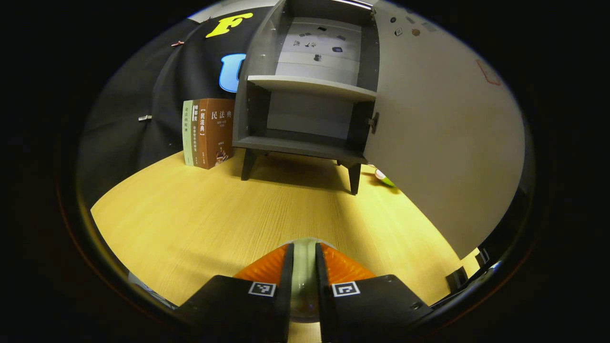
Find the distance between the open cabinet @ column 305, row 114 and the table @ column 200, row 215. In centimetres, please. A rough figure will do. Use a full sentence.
A straight line from the open cabinet @ column 305, row 114 to the table @ column 200, row 215 would be 52 cm long.
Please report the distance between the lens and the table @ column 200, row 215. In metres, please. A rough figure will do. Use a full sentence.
The depth of the table @ column 200, row 215 is 0.27 m.
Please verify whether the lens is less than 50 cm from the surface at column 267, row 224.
Yep
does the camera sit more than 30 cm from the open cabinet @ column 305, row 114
Yep
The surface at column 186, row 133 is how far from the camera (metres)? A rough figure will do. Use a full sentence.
From the lens, the surface at column 186, row 133 is about 0.41 m away.
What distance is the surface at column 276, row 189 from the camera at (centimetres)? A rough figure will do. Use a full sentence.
The depth of the surface at column 276, row 189 is 42 cm.
